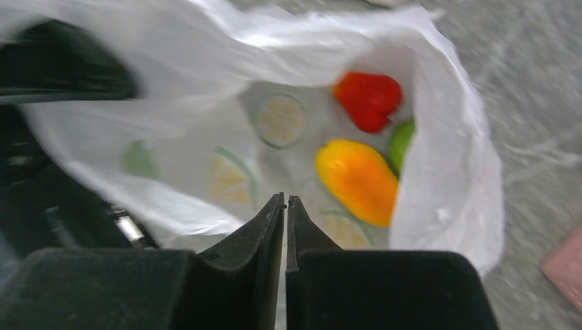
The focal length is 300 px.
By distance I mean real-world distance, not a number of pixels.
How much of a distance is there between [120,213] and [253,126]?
0.590ft

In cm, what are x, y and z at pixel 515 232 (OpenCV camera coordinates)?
(25.5, 8.0, 34.2)

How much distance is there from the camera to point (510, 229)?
0.343m

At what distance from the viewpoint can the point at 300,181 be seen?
1.121ft

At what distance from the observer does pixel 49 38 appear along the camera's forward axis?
0.380 ft

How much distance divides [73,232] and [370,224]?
33.6 centimetres

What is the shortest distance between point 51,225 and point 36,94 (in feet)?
0.927

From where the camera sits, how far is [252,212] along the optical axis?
330 mm

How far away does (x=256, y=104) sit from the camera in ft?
1.125

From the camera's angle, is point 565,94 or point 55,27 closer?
point 55,27

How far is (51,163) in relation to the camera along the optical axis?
335 millimetres

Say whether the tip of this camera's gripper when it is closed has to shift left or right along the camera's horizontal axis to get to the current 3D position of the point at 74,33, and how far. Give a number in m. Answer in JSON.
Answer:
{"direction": "left", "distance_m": 0.080}

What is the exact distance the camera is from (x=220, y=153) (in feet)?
1.058

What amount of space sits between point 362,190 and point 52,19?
0.262 metres

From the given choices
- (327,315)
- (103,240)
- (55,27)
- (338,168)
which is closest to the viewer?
(327,315)

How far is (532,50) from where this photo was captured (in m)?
0.353

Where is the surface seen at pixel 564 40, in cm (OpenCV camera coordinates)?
(32.2, -14.8, 35.4)

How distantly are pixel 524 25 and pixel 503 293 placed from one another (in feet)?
1.041

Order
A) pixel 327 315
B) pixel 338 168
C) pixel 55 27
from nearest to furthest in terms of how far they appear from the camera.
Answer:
pixel 327 315, pixel 55 27, pixel 338 168

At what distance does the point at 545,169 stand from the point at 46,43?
0.457 metres

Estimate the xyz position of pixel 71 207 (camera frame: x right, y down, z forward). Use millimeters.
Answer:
(-254, 50, 333)

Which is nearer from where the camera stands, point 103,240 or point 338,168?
point 338,168

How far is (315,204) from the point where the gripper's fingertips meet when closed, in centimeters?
19.5

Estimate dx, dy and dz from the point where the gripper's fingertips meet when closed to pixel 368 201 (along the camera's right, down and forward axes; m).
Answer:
(0.080, 0.020, 0.157)

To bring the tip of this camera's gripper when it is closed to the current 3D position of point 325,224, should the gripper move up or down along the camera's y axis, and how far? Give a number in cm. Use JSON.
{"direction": "down", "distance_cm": 5.1}

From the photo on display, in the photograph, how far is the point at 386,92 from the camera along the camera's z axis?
30.3 centimetres

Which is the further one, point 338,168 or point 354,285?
point 338,168
